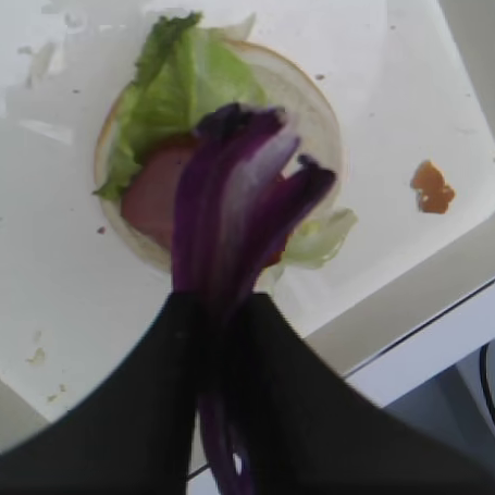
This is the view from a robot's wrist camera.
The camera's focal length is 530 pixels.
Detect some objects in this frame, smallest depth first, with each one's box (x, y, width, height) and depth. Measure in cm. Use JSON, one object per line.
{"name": "green lettuce leaf", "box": [97, 13, 168, 187], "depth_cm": 16.2}
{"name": "pink ham slice", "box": [121, 135, 76, 115], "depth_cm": 17.7}
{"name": "round bread slice", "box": [95, 41, 252, 231], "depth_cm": 18.9}
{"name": "green lettuce leaf", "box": [282, 209, 76, 60], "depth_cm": 20.9}
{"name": "brown food crumb", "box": [25, 347, 21, 20], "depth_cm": 23.1}
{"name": "brown food crumb", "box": [411, 160, 45, 54], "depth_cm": 23.4}

